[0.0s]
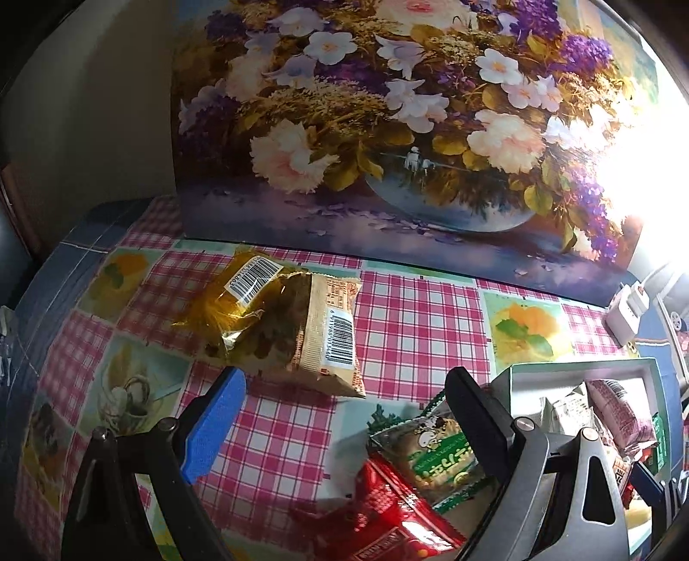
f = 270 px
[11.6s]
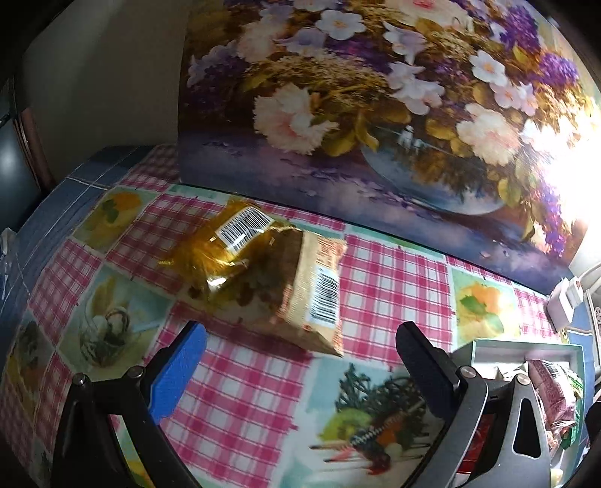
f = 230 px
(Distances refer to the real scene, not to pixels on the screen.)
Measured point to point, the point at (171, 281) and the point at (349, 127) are 8.7 in apart.
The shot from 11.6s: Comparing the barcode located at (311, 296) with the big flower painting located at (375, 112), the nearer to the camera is the barcode.
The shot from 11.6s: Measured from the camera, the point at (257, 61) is 6.6 in away.
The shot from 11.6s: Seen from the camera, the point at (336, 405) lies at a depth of 5.5 in.
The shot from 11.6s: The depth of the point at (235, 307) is 7.1 in.
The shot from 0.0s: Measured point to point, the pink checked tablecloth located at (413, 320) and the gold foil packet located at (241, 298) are 5.7 in apart.
